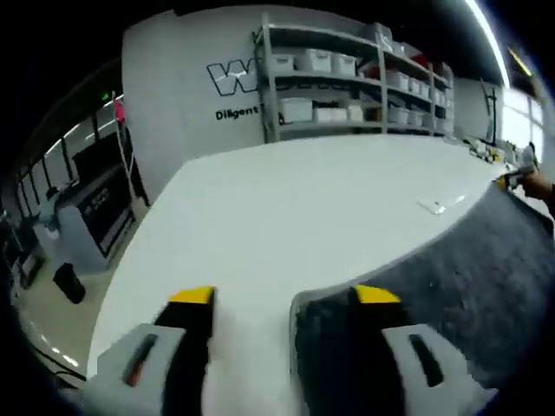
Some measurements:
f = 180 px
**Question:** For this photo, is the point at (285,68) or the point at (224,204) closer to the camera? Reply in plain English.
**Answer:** The point at (224,204) is nearer the lens.

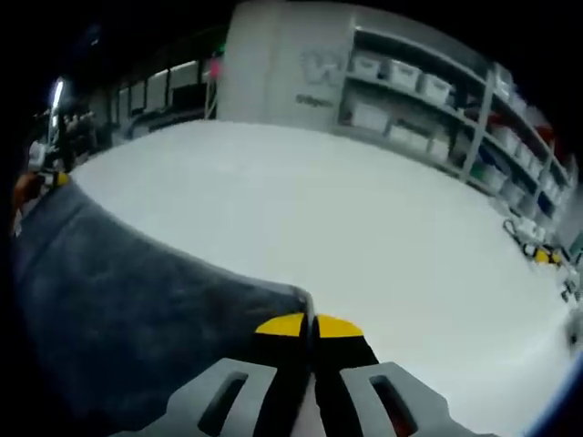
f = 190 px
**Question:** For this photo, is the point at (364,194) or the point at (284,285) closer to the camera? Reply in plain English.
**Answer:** The point at (284,285) is nearer the lens.

